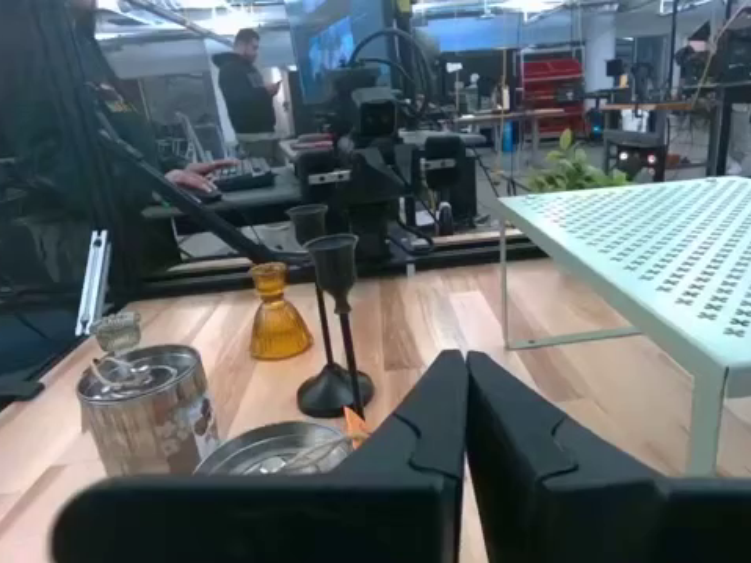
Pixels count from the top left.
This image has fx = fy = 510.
The remaining forward travel before the fingers are even with the black holder at (326, 392) is 275 millimetres.
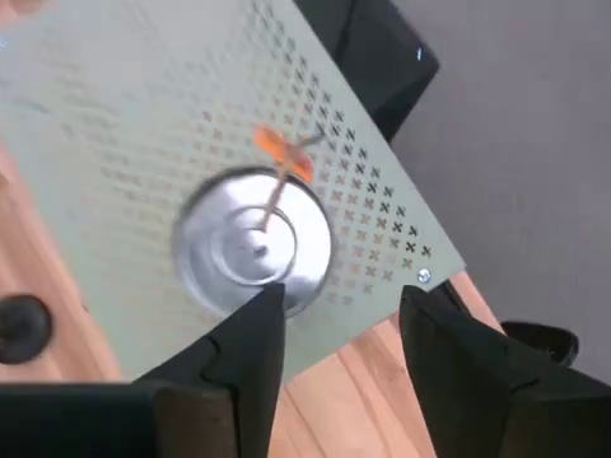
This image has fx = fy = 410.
The remaining forward travel before the fingers are even with the orange tag is 195 millimetres.
